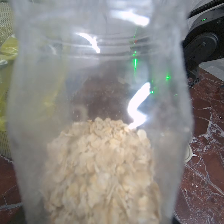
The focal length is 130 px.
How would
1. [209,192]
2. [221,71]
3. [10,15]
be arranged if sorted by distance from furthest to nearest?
[221,71] → [209,192] → [10,15]

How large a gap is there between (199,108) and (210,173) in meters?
0.23

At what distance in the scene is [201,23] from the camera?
0.21 meters

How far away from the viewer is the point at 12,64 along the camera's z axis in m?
0.12

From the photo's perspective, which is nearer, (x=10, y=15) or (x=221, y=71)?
(x=10, y=15)

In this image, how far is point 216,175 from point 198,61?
0.30 metres

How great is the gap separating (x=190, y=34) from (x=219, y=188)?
0.35 m

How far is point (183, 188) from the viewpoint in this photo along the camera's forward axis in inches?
13.28

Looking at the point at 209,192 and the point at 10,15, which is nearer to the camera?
the point at 10,15

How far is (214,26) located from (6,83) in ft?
0.95

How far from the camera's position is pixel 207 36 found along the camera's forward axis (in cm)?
20.4

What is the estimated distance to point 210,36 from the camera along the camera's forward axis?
0.666ft

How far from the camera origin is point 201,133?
1.452 feet

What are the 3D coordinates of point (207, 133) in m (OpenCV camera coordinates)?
(0.304, 0.066, 0.445)

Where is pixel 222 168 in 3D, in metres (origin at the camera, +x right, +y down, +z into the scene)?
(0.300, 0.144, 0.381)

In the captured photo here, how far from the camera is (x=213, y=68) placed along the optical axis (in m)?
0.69

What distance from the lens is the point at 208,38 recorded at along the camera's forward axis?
204 mm

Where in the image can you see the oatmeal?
[100, 174]
